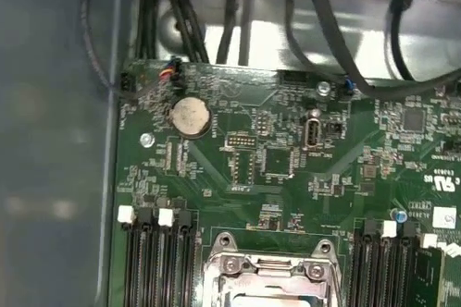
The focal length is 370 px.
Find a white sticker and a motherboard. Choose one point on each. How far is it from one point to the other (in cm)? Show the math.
White sticker: pixel (444, 215), depth ≈ 20.9 cm
Motherboard: pixel (280, 194), depth ≈ 20.7 cm
Difference in the image plane ≈ 9.5 cm
Depth difference = 20.9 − 20.7 = 0.2 cm
Distance = √(difference in the image plane² + depth difference²) = √(9.5² + 0.2²) = 9.5 cm
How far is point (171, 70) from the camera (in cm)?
18.3
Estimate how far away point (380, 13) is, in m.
0.218
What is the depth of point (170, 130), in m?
0.204
